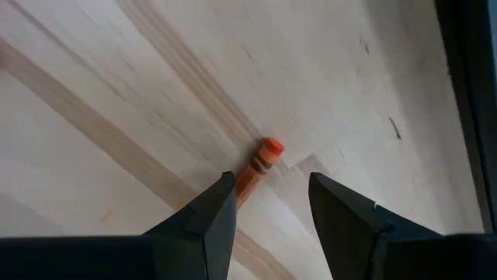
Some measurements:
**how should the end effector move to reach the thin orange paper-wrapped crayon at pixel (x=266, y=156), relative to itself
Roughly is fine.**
Left 0.00 m, then up 0.01 m, then forward 0.01 m.

